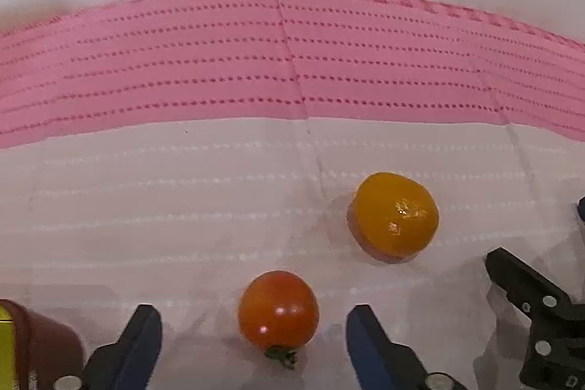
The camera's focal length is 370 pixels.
Query: Viewed from the camera, which direction does the orange fruit at <394, 213> move if it trades places with the small red tomato at <279, 305>: right or left?
Result: Left.
Query: If the camera were centred on the orange fruit at <394, 213> and should pan to centre the small red tomato at <279, 305>, which pan direction would be an error, right or left?
Result: Right.
